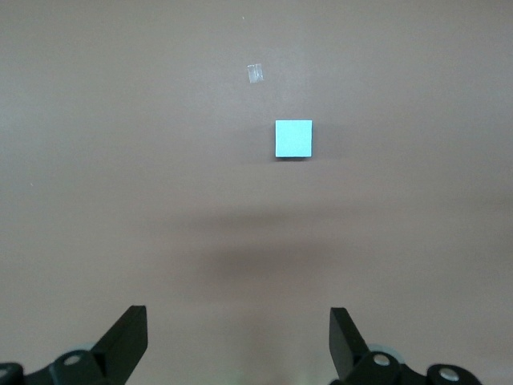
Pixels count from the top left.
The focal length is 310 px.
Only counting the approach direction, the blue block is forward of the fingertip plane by 37.3 centimeters.
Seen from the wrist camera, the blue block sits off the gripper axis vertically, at 13.6 centimeters up.
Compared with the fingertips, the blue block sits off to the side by 6.7 centimeters to the right.
